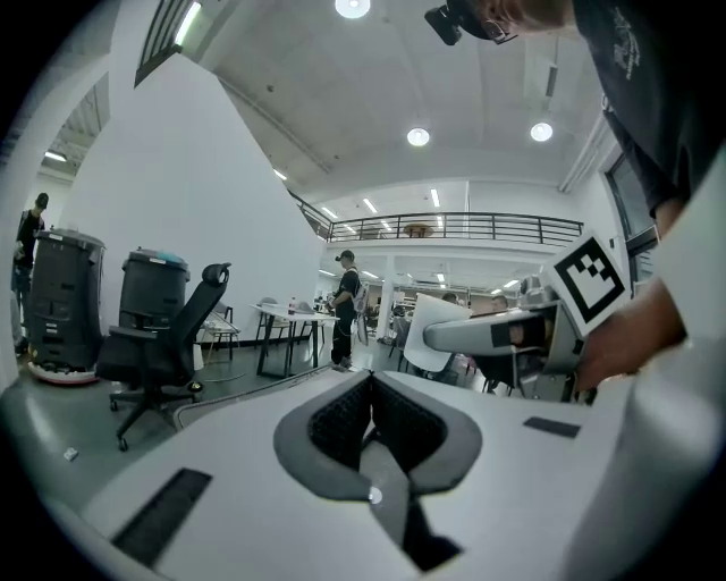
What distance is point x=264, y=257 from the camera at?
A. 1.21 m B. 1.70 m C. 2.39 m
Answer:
C. 2.39 m
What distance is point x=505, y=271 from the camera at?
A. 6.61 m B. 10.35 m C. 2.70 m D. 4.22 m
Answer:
D. 4.22 m
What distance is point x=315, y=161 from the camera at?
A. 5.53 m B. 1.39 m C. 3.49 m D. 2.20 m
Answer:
A. 5.53 m
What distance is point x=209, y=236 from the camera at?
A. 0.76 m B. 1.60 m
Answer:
B. 1.60 m
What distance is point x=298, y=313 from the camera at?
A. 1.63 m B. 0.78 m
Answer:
A. 1.63 m
